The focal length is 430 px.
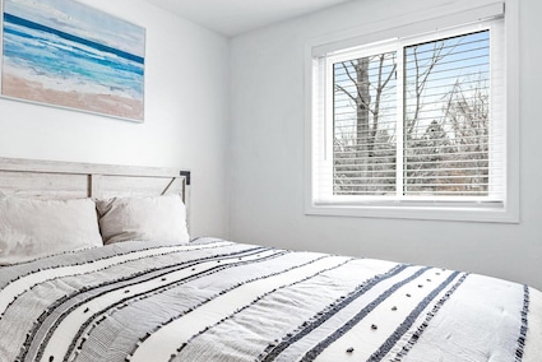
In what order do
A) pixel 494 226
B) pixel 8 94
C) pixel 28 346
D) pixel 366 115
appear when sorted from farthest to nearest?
pixel 366 115 > pixel 494 226 > pixel 8 94 > pixel 28 346

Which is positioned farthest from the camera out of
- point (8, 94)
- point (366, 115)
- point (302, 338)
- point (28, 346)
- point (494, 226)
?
point (366, 115)

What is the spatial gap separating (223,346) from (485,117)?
2510 mm

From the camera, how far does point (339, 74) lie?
3.48 metres

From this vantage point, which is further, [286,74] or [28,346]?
[286,74]

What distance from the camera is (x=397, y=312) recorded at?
1308mm

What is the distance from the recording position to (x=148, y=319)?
3.85 feet

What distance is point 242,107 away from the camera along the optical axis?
150 inches

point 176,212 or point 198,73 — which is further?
point 198,73

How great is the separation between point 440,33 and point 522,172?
1.05 meters

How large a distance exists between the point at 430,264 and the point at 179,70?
2.33m

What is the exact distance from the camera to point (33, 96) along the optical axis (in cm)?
235

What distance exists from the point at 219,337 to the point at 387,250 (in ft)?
7.28

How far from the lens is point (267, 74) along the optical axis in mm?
3685

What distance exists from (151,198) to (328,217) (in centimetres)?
137

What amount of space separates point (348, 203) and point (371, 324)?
217 cm

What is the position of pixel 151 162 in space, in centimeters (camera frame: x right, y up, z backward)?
(-90, 14, -313)

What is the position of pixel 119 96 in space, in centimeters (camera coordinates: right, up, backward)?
(-104, 58, -286)

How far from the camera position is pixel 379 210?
3114 mm

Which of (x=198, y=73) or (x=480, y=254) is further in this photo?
(x=198, y=73)

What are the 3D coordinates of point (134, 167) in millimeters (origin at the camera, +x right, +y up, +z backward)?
(-954, 93, -2895)

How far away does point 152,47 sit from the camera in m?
3.18

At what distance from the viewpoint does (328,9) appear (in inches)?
134
